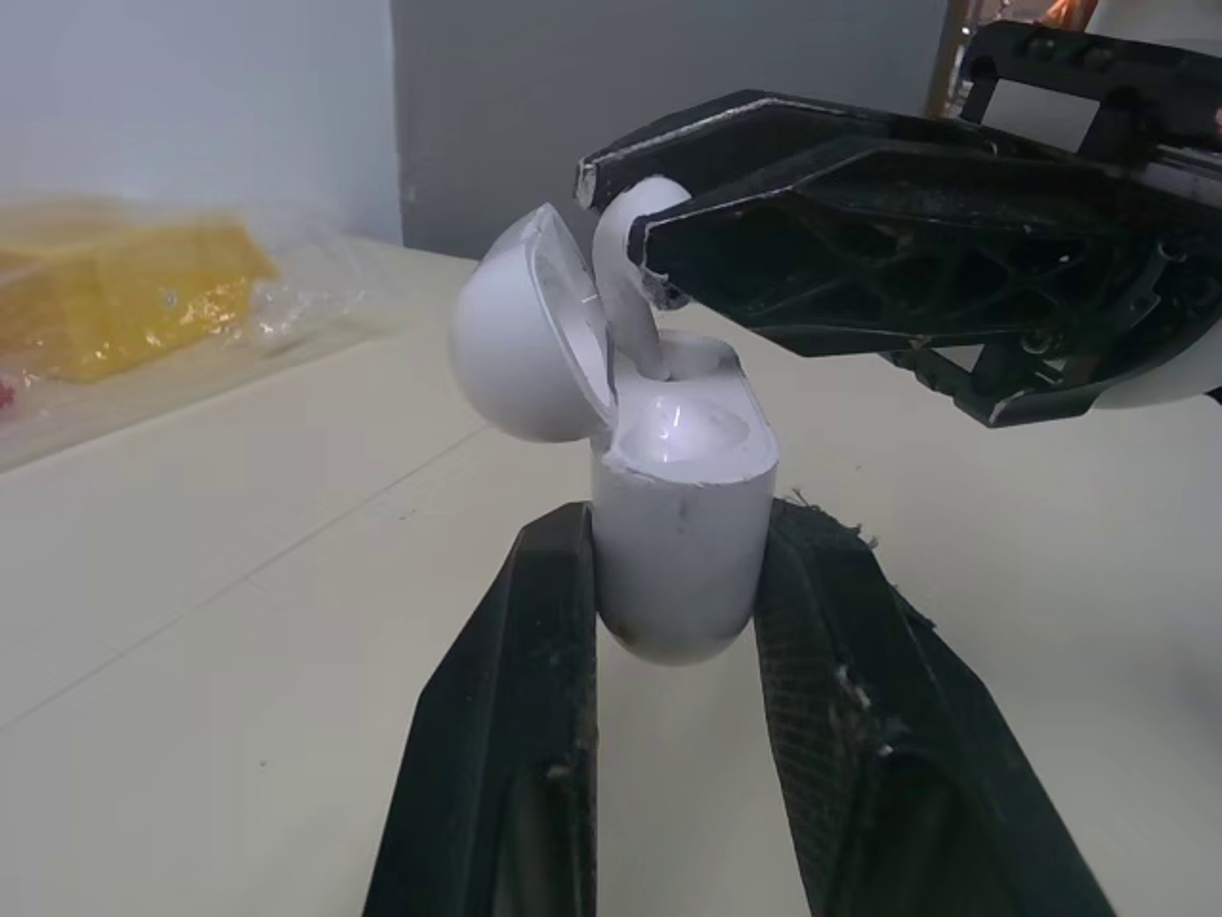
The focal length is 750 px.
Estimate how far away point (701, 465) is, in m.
0.076
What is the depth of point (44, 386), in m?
0.409
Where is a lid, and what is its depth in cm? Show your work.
Position in the image: (527, 333)
Endpoints: (487, 254), (580, 438)
Apparent size = √((580 - 487)² + (438 - 254)²) = 206 px
Actual size ≈ 2.2 cm
Distance from the camera = focal length × actual size / apparent size = 750 × 2.2 / 206 = 8.0 cm
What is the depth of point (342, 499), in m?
0.337
